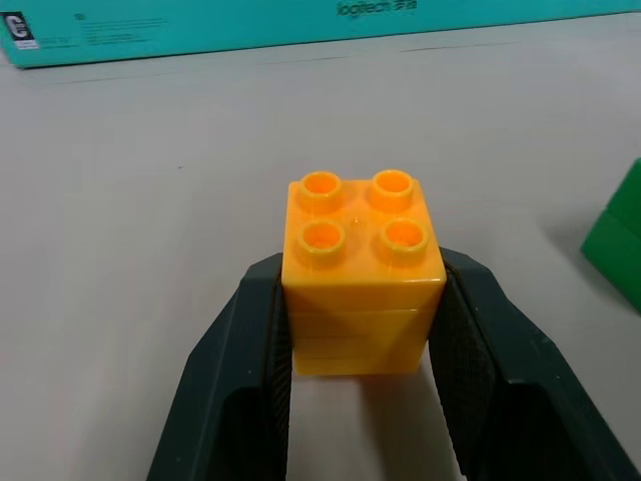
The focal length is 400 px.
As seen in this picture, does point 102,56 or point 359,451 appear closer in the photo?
point 359,451

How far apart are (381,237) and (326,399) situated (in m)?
0.038

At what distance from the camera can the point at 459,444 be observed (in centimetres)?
7.2

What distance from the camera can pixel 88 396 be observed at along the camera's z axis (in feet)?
0.306

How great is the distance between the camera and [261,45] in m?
0.270

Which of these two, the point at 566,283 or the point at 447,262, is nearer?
the point at 447,262

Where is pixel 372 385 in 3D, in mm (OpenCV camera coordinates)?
(12, 32, 89)

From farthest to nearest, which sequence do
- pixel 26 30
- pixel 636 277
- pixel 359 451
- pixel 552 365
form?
pixel 26 30
pixel 636 277
pixel 359 451
pixel 552 365

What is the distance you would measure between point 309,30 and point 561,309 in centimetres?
24.2

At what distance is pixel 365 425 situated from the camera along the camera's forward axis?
0.084 metres

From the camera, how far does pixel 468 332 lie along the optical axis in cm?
6.7

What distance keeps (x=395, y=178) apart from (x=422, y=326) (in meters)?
0.033

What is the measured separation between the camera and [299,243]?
76 mm

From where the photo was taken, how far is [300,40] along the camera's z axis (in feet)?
0.894

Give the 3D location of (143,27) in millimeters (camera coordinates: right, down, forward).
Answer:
(-113, -137, 249)

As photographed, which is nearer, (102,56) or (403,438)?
(403,438)

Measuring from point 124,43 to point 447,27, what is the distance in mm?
224

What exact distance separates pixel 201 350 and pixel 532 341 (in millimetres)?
53

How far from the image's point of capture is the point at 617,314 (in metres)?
0.109

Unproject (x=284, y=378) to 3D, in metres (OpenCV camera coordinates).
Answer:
(-0.007, 0.026, 0.076)

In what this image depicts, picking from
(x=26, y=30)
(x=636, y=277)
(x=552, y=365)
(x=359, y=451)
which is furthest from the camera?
(x=26, y=30)

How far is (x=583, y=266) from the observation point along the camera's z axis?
0.119m

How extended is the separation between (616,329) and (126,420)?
126mm
